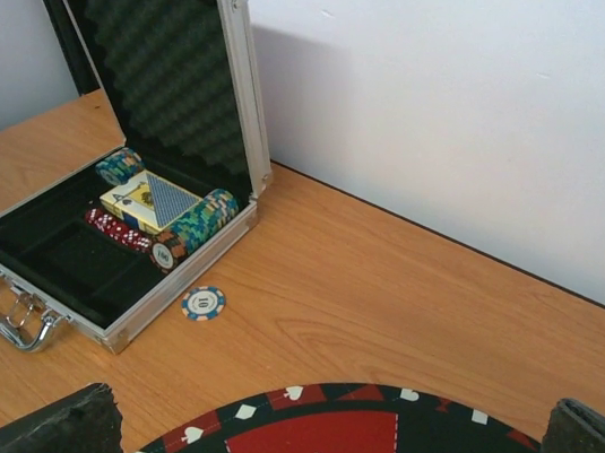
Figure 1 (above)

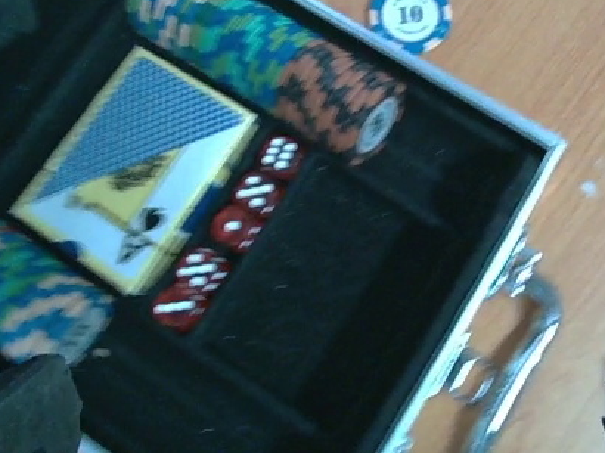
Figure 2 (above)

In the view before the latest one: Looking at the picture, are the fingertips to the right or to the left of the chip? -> right
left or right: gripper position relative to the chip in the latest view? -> left
